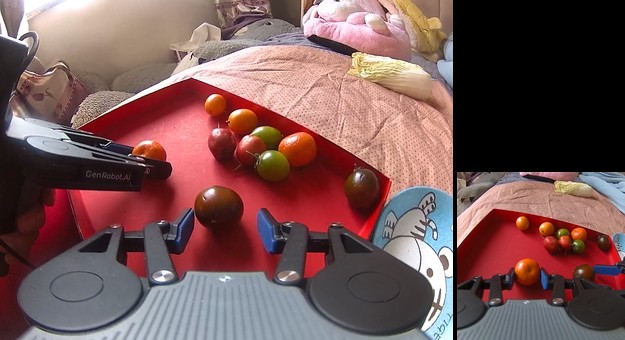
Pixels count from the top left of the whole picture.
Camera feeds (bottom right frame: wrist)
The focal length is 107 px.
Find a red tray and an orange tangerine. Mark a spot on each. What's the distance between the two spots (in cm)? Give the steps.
Red tray: pixel (499, 245), depth ≈ 21.5 cm
Orange tangerine: pixel (527, 271), depth ≈ 13.7 cm
Gap in the image plane ≈ 6.6 cm
Depth gap = 21.5 - 13.7 = 7.8 cm
Total distance = √(gap in the image plane² + depth gap²) = √(6.6² + 7.8²) = 10.2 cm
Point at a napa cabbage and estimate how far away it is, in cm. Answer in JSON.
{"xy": [574, 188], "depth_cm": 43.4}
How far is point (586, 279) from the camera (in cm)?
8.5
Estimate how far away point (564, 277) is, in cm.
17.7
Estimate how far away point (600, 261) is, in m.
0.208
